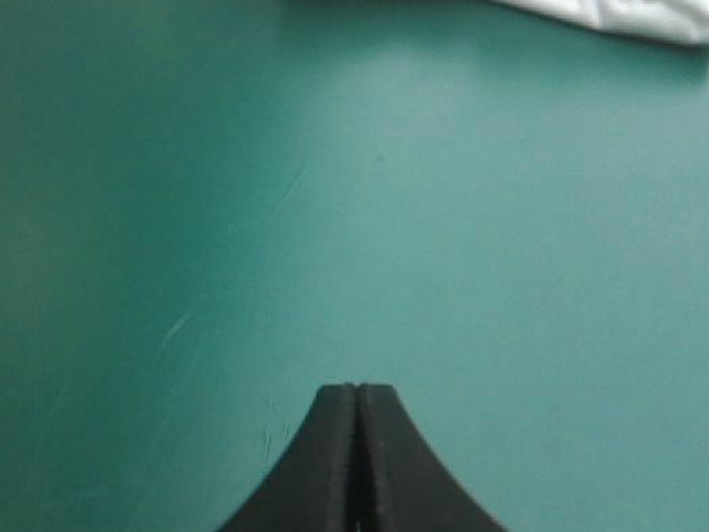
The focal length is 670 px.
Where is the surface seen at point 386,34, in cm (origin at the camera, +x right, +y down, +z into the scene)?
(1.6, -12.0, 34.6)

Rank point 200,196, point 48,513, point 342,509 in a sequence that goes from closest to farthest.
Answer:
point 342,509 < point 48,513 < point 200,196

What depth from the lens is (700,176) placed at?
0.950 feet

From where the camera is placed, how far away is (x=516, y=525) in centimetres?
21.1

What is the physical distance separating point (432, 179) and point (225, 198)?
90mm

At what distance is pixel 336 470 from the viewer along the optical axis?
89mm

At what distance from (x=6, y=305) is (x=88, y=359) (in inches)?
1.71

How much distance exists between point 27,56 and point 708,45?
0.342 metres

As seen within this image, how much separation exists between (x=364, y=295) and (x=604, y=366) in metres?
0.090

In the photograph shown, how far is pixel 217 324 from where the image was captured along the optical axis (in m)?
0.252

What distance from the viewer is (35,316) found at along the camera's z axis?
10.00 inches

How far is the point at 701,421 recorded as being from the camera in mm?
229

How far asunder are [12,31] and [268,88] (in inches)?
5.68

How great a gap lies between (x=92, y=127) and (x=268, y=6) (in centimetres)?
11.8

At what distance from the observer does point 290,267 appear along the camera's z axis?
0.266m

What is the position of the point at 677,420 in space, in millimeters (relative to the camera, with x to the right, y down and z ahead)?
(109, 52, 230)

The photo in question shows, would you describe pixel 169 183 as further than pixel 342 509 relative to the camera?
Yes

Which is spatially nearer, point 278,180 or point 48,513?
point 48,513

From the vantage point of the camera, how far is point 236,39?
344 mm

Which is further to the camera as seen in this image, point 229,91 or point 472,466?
point 229,91

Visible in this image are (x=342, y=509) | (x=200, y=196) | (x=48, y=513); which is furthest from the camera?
(x=200, y=196)

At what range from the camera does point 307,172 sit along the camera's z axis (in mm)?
294

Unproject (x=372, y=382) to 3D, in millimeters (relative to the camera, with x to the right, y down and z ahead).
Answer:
(6, 41, 238)
